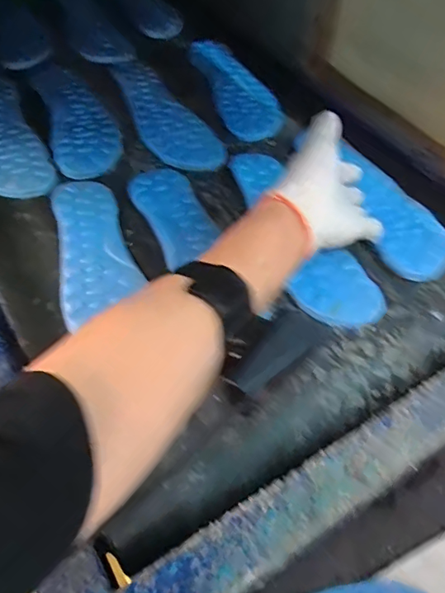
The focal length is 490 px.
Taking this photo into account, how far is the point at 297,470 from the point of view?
37.8cm

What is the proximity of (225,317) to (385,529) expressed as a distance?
11.76 inches

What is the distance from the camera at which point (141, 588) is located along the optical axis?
32.5 centimetres

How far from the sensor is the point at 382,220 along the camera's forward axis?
1.750 feet

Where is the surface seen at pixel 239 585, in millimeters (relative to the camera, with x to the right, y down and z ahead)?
(12, 194, 328)

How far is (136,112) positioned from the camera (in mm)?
648

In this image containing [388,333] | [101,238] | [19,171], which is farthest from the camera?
[19,171]

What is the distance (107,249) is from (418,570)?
1.398 ft

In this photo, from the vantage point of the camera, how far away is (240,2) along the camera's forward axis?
0.771 m

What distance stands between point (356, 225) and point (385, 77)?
32.9cm

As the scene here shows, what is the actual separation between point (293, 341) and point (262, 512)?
13.4 centimetres

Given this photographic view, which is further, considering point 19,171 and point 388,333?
point 19,171

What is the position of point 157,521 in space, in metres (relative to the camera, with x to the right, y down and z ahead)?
(-0.049, 0.169, 0.368)

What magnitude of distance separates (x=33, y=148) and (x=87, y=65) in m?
0.212

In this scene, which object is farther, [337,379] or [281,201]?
[337,379]

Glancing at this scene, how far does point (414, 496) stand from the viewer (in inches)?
18.96

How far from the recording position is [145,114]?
0.648m

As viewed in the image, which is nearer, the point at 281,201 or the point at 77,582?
the point at 77,582

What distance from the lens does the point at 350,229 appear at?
0.455m

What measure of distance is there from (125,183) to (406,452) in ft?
1.337

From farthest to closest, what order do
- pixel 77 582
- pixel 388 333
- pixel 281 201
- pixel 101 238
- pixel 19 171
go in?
1. pixel 19 171
2. pixel 101 238
3. pixel 388 333
4. pixel 281 201
5. pixel 77 582

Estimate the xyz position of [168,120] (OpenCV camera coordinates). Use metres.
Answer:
(-0.071, -0.229, 0.644)

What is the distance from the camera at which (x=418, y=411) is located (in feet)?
1.350
